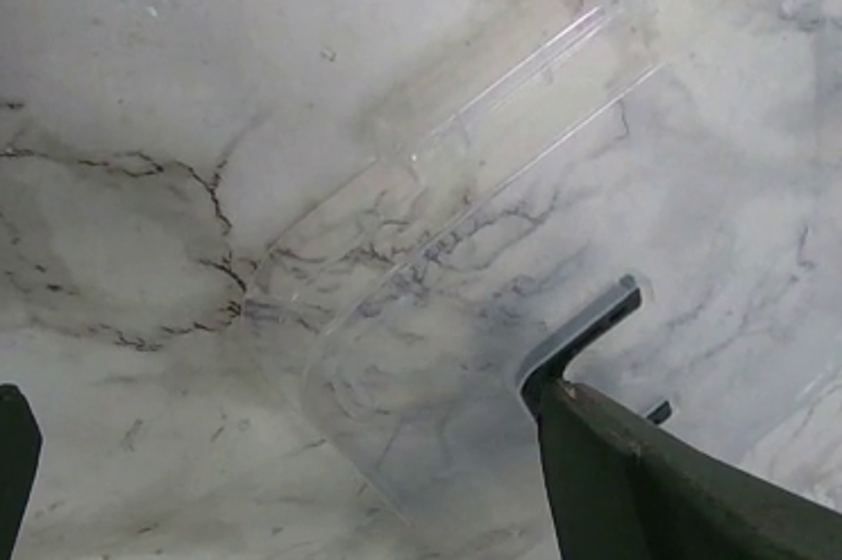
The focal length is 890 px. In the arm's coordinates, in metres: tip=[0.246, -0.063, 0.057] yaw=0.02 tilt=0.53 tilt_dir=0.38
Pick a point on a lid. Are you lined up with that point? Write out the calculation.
Lid: pixel (661, 164)
Where the gripper would land: (185, 258)
Offset right in the picture: about 0.134 m
Offset up in the picture: about -0.018 m (as if seen from straight overhead; perspective puts the point's pixel above the landing spot)
Picture right, in the arm's axes = (cos(yaw), sin(yaw)) = (cos(0.02), sin(0.02)) = (1.000, 0.020)
Picture up, in the arm's axes = (-sin(yaw), cos(yaw)) = (-0.020, 1.000)
Move = offset right * picture right + offset up * picture up = 0.134 * (1.000, 0.020) + (-0.018) * (-0.020, 1.000) = (0.134, -0.015) m
New position = tip + move = (0.246, -0.063) + (0.134, -0.015) = (0.380, -0.078) m
Length of the move = sqrt(0.134^2 + (-0.015)^2) = 0.135 m
Lined up (within 0.02 m)? 0.135 >= 0.02, so no
